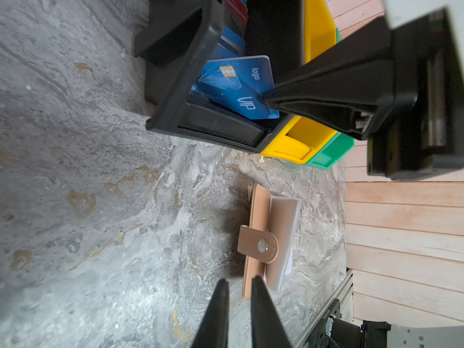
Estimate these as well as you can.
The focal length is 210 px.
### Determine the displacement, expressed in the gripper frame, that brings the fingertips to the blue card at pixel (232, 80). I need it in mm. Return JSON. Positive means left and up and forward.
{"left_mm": 5, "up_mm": 73, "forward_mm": 77}

